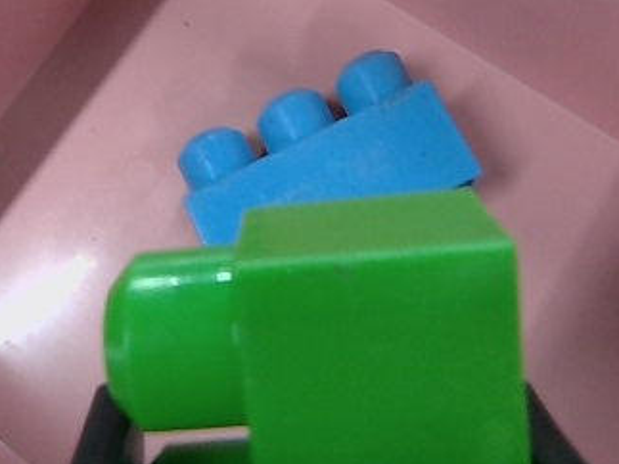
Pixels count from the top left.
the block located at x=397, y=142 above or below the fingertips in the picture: above
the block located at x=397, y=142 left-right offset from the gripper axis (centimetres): 4 right
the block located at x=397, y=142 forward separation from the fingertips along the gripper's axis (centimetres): 15
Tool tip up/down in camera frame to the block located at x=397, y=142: up
